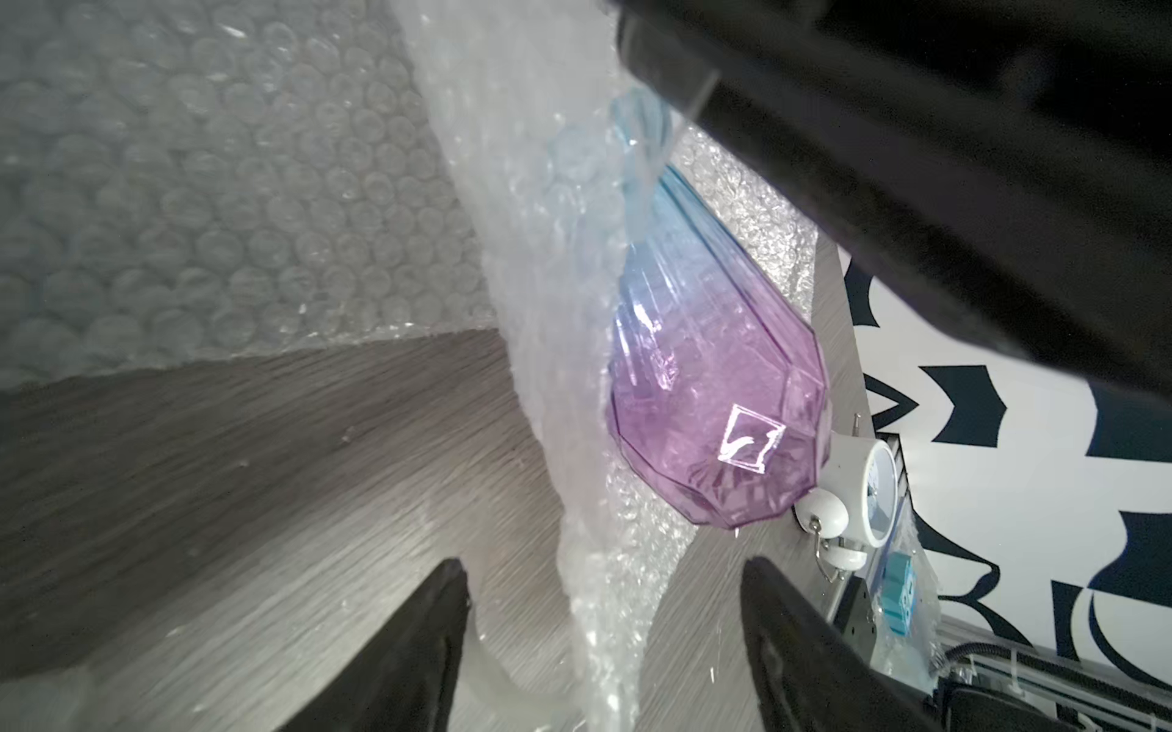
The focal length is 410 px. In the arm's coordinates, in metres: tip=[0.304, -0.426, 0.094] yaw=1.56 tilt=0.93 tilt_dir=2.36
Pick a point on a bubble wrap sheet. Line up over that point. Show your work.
Bubble wrap sheet: pixel (229, 207)
Going straight down, the gripper lands at: (463, 526)
Gap right in the image: about -0.071 m
Gap up in the image: about 0.086 m
Image right, in the arm's axes = (cos(yaw), sin(yaw)) = (cos(1.56), sin(1.56)) = (0.011, 1.000)
Image up, in the arm's axes = (-sin(yaw), cos(yaw)) = (-1.000, 0.011)
Move = gap right * image right + gap up * image up = -0.071 * (0.011, 1.000) + 0.086 * (-1.000, 0.011) = (-0.087, -0.070) m
Target = tip + move = (0.304, -0.426) + (-0.087, -0.070) = (0.217, -0.496) m
Length of the move = sqrt((-0.087)^2 + (-0.070)^2) = 0.112 m
Lined up already (within 0.02 m)? 0.112 >= 0.02, so no
